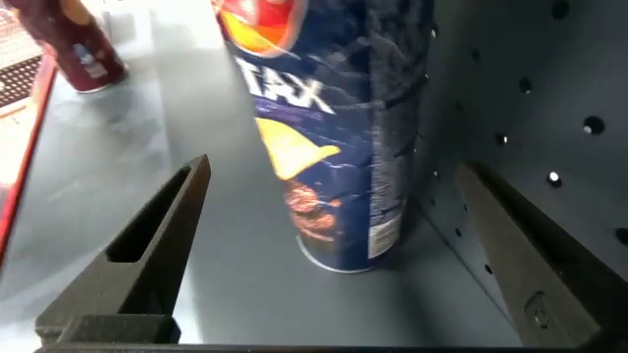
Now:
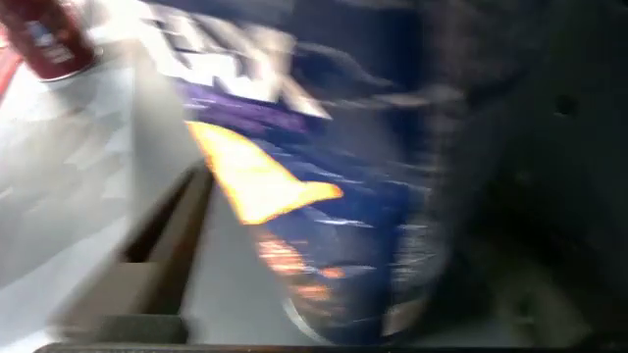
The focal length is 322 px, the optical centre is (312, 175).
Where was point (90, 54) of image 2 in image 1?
[121, 70]
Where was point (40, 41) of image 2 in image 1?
[82, 60]
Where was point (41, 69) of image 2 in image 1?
[79, 82]
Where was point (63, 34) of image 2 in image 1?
[100, 54]
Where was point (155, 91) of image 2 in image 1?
[182, 100]
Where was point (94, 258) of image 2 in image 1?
hidden
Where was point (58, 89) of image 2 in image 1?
[98, 100]
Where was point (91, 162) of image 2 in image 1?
[137, 158]
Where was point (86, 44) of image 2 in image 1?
[117, 62]
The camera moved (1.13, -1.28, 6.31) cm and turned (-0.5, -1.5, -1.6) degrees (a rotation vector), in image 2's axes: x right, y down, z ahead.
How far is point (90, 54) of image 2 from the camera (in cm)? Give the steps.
Same point in image 1: (121, 70)
Lens distortion: small
With the camera's turn undone = (121, 70) rotated by (0.5, 1.5, 1.6) degrees = (135, 63)
Shift in x = 135 - 90 = 45 px
Pixels from centre = 135 - 312 = -177 px
Depth = (focal length · move right - pixels from centre · move ahead) / shift = (322 · 1.13 - (-177) · 6.31) / 45 = (363.86 - (-1116.87)) / 45 = 1480.73 / 45 = 32.9 cm
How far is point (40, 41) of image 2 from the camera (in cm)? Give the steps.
Same point in image 1: (82, 60)
Lens distortion: small
With the camera's turn undone = (82, 60) rotated by (0.5, 1.5, 1.6) degrees = (97, 53)
Shift in x = 97 - 40 = 57 px
Pixels from centre = 97 - 312 = -215 px
Depth = (focal length · move right - pixels from centre · move ahead) / shift = (322 · 1.13 - (-215) · 6.31) / 57 = (363.86 - (-1356.65)) / 57 = 1720.51 / 57 = 30.2 cm
